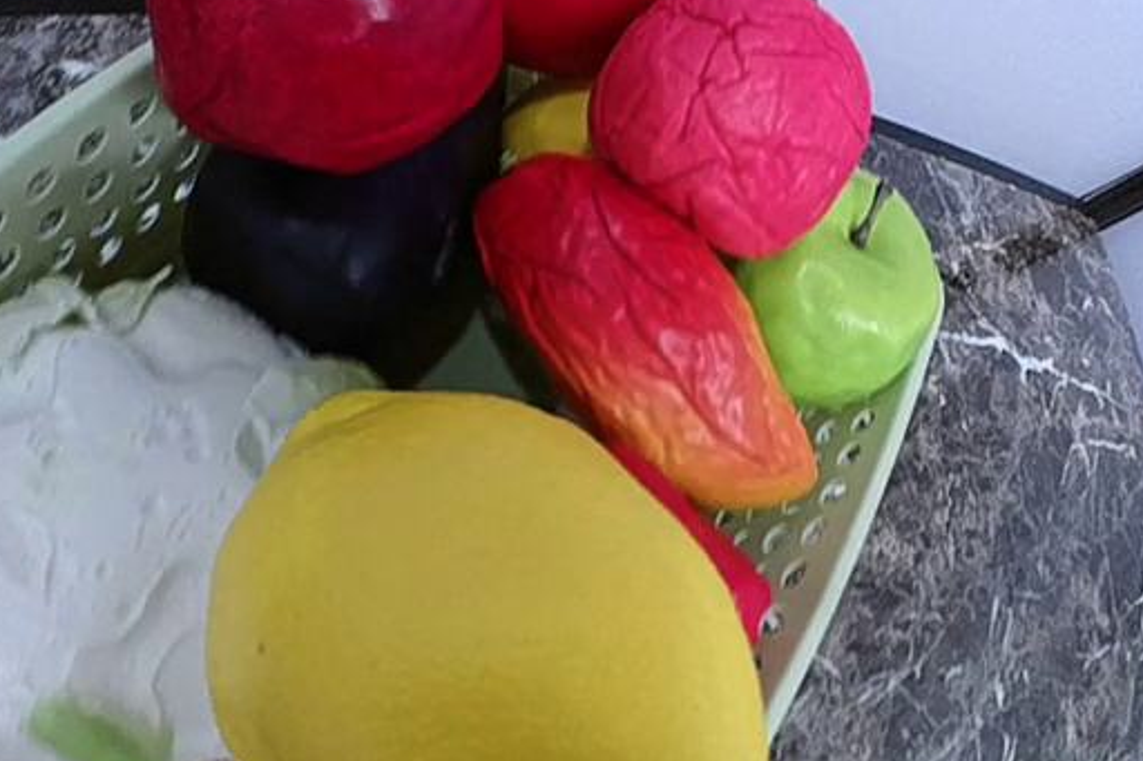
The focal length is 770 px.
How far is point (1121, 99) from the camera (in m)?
0.415
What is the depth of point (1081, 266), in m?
0.498
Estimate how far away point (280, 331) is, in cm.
17.0
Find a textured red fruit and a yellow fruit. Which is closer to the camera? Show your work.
Textured red fruit: pixel (632, 311), depth ≈ 17.0 cm
Yellow fruit: pixel (487, 701), depth ≈ 6.5 cm
Depths: 6.5 < 17.0
Closer: yellow fruit
